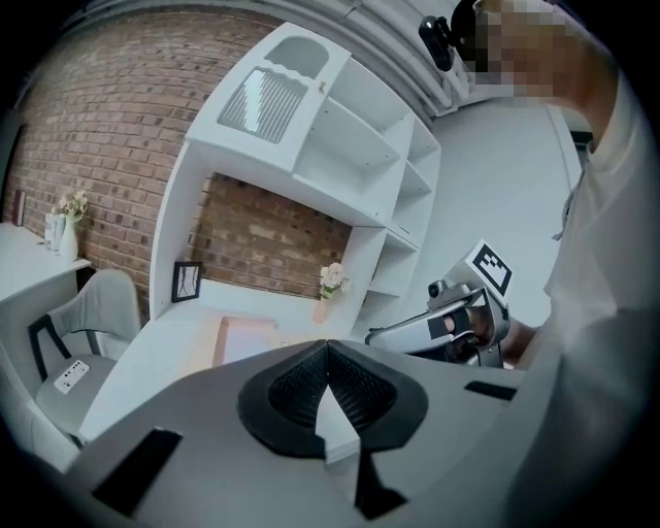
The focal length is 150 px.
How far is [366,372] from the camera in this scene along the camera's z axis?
0.210ft

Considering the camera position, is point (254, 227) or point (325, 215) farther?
point (325, 215)

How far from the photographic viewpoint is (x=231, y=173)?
1.578 feet

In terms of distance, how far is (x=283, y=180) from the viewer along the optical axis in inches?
17.59

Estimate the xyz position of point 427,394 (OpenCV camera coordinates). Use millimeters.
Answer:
(37, 48, 41)

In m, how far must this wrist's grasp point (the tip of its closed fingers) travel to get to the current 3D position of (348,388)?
0.039

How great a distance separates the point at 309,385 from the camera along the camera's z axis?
0.076 metres

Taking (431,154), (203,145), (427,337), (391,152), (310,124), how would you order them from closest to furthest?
(427,337) → (203,145) → (310,124) → (391,152) → (431,154)

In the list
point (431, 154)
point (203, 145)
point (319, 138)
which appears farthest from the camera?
point (431, 154)

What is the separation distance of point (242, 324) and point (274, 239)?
40.6cm

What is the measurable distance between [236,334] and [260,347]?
0.297 feet

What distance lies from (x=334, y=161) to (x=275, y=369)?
0.832m

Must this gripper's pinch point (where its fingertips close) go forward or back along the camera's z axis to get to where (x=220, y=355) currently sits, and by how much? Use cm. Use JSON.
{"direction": "forward", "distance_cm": 20.0}

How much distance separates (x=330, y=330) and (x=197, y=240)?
728 mm

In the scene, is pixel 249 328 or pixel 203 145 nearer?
pixel 203 145

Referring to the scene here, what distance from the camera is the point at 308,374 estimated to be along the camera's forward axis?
0.076 metres

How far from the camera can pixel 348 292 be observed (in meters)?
0.632

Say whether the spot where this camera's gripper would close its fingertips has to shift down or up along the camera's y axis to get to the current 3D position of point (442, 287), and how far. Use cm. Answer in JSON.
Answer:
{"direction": "up", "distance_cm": 2.3}

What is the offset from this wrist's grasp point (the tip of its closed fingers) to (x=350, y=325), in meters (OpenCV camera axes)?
(0.093, 0.214, 0.535)

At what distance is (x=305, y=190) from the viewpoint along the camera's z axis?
18.68 inches

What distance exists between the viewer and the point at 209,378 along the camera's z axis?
4.7cm

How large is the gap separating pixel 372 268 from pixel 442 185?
101.6 centimetres

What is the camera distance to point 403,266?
2.572ft

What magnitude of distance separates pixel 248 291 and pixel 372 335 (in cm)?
63.5

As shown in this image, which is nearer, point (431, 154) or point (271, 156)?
point (271, 156)

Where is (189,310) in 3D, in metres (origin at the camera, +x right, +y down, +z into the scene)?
(-0.491, 0.168, 0.437)

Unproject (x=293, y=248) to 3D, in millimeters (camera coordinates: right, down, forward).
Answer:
(-168, -80, 770)
